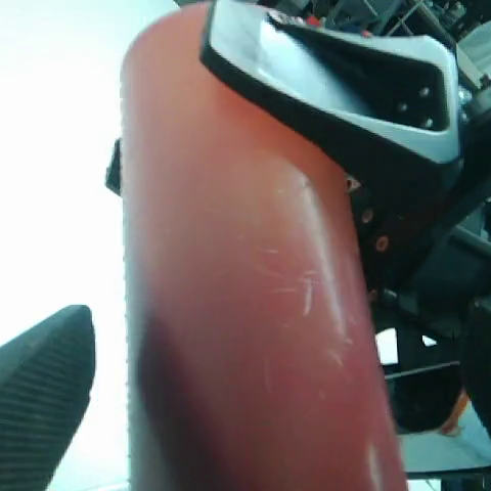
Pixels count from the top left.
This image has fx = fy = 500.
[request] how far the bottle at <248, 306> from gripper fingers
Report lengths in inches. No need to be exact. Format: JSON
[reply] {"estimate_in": 1}
